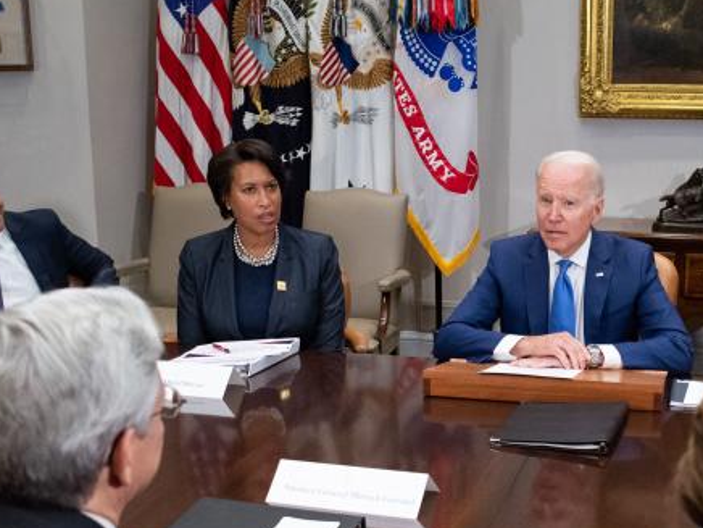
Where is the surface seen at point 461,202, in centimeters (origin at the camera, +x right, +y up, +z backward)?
(50, 28, -503)

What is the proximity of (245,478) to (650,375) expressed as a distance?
36.9 inches

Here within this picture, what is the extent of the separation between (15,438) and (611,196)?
4.17 m

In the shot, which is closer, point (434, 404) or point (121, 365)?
point (121, 365)

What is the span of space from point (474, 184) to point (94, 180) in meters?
1.65

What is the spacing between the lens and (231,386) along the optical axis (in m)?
2.65

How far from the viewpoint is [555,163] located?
291 cm

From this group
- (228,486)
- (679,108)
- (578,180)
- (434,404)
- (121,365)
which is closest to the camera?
(121,365)

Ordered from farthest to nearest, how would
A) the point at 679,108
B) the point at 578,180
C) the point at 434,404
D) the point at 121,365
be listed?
1. the point at 679,108
2. the point at 578,180
3. the point at 434,404
4. the point at 121,365

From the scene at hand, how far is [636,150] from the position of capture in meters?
4.98

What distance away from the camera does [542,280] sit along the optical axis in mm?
3049

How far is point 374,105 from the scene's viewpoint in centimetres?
505

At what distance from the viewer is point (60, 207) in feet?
16.7

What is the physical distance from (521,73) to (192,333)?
8.13ft

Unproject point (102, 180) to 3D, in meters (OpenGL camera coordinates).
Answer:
(-1.08, 0.36, -5.13)

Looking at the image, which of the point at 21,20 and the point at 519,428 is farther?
the point at 21,20

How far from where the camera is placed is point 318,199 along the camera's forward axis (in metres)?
4.59

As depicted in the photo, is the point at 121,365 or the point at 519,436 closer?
the point at 121,365

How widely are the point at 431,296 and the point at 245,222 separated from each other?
7.72 feet

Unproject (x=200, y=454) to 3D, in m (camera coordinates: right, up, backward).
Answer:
(-0.28, -0.37, -2.18)

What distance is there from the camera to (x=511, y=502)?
185 cm

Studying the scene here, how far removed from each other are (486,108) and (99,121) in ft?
5.64

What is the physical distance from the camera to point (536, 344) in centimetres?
259
